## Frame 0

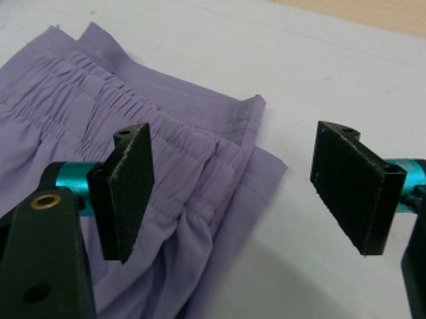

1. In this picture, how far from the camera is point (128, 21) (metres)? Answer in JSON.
{"result_m": 0.228}
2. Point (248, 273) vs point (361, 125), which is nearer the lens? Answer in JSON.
{"result": "point (248, 273)"}
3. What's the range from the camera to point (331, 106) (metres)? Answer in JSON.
{"result_m": 0.158}
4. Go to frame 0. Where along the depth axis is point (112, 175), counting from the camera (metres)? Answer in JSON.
{"result_m": 0.070}
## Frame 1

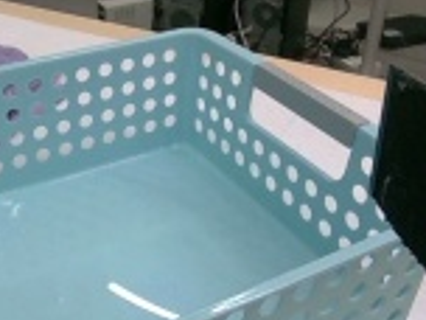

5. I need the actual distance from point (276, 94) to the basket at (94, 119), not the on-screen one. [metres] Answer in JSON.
{"result_m": 0.117}
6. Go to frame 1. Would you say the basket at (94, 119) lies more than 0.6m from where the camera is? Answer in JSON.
{"result": false}
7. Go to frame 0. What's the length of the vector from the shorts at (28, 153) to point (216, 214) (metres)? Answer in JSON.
{"result_m": 0.092}
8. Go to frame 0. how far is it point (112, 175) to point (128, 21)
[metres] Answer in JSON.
{"result_m": 0.198}
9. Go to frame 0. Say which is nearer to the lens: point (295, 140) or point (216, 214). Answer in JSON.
{"result": "point (216, 214)"}
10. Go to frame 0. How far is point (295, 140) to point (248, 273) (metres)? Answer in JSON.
{"result_m": 0.070}
